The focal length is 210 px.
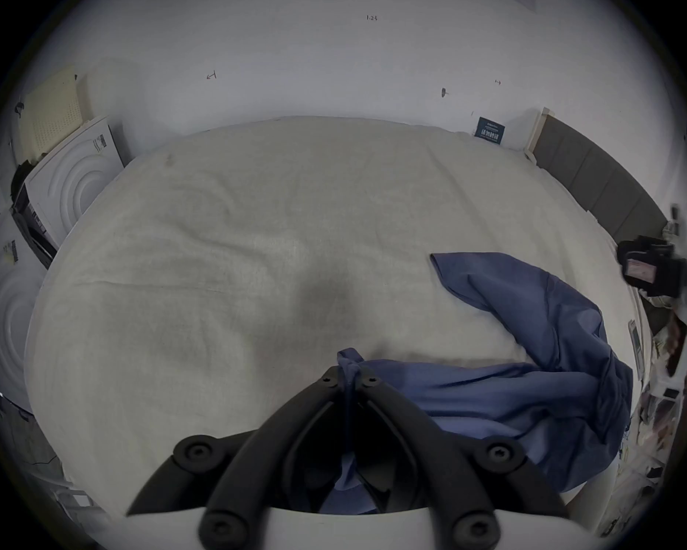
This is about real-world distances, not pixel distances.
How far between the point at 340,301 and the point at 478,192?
37.1 centimetres

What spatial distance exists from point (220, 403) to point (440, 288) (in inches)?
9.49

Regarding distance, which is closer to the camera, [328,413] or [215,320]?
[328,413]

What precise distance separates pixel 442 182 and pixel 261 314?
382mm

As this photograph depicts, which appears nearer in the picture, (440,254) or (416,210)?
(440,254)

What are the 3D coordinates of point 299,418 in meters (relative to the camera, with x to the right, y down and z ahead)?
(-0.016, 0.052, 0.063)

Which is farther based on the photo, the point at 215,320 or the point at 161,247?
the point at 161,247

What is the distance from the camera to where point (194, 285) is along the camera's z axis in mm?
195

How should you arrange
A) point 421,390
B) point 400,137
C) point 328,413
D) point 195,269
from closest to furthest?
1. point 328,413
2. point 421,390
3. point 195,269
4. point 400,137

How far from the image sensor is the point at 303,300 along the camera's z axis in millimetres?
195

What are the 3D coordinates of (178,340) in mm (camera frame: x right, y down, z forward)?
(-164, 65, 160)

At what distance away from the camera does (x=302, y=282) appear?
20.6 cm

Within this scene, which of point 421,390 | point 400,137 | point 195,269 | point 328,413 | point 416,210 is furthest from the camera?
point 400,137

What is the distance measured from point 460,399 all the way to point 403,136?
0.648 metres

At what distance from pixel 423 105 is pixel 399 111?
0.112 metres

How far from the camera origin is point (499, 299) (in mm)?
183

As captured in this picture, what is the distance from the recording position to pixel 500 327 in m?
0.186

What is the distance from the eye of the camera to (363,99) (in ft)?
2.149

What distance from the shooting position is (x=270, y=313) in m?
0.185

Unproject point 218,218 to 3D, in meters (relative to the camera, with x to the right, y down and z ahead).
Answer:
(-0.177, -0.080, 0.258)

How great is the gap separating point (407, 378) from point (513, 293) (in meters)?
0.152

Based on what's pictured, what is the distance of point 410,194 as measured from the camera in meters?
0.313

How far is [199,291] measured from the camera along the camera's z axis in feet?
0.628
